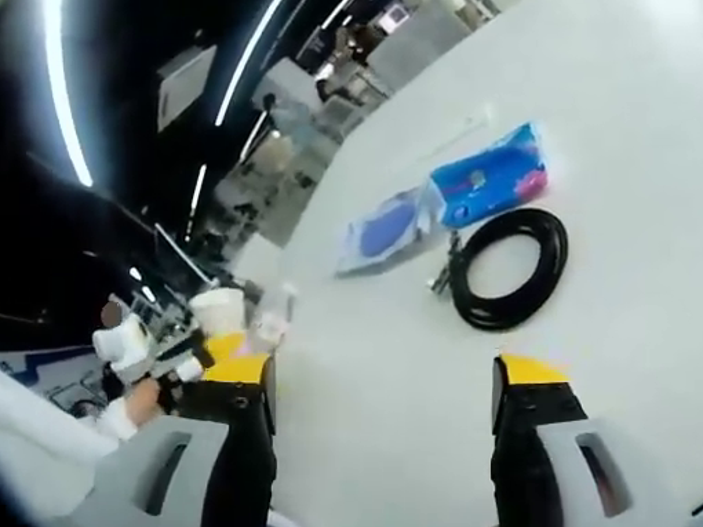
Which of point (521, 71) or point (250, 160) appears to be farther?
point (250, 160)

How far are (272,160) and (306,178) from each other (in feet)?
2.486

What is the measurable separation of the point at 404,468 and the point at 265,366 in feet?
0.538

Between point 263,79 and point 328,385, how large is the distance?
5.448 meters

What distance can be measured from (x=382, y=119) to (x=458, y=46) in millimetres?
365

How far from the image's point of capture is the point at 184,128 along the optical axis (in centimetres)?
378.8

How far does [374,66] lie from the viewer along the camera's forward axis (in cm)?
105.2

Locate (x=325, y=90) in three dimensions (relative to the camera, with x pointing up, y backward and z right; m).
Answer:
(1.950, -2.891, -0.328)

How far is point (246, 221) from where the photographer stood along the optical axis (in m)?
5.319

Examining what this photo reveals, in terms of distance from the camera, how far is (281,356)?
50.6cm

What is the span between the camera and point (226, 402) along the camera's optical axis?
3.22 inches

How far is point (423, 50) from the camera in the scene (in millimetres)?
892

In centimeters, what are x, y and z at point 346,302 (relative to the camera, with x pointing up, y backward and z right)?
(-5.6, -41.3, -0.7)

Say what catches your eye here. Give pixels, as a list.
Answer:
- coiled black cable (506, 268)

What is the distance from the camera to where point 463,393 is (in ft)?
0.622

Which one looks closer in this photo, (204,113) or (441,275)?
(441,275)

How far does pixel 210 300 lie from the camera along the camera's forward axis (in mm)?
343

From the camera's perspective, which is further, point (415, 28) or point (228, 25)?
point (228, 25)
